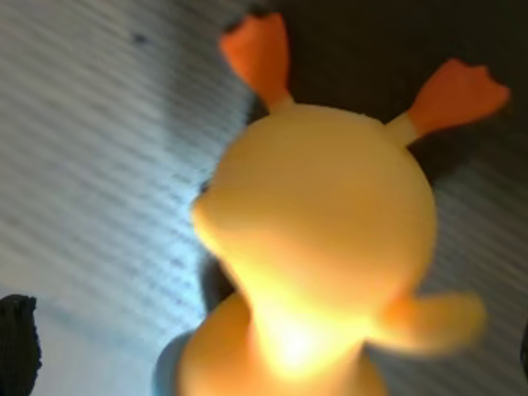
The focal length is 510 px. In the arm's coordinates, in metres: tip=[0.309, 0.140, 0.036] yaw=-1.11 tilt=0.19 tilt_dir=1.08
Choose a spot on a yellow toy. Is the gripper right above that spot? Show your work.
Yellow toy: pixel (317, 212)
Going straight down, the gripper lands at: (269, 317)
Offset right in the picture ~ 0.008 m
Offset up in the picture ~ 0.023 m
Picture right, in the arm's axes = (cos(yaw), sin(yaw)) = (cos(-1.11), sin(-1.11)) = (0.445, -0.896)
Picture up, in the arm's axes = (-sin(yaw), cos(yaw)) = (0.896, 0.445)
Move = offset right * picture right + offset up * picture up = 0.008 * (0.445, -0.896) + 0.023 * (0.896, 0.445) = (0.024, 0.003) m
New position = tip + move = (0.309, 0.140) + (0.024, 0.003) = (0.333, 0.143) m
Length of the move = sqrt(0.024**2 + 0.003**2) = 0.024 m
Lined up (within 0.02 m)? 0.024 >= 0.02, so no
